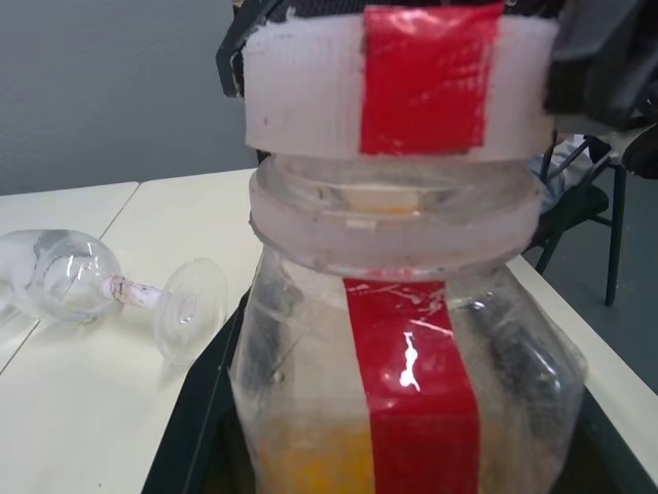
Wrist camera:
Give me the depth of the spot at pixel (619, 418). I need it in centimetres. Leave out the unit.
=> 20.9
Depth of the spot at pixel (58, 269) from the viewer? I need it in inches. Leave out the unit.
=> 10.9
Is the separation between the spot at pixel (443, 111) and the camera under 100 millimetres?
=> Yes
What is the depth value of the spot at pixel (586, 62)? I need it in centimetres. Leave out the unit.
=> 6.3
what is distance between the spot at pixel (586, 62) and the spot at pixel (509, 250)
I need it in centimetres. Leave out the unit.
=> 3.2
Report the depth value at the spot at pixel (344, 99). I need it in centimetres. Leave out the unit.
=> 6.1
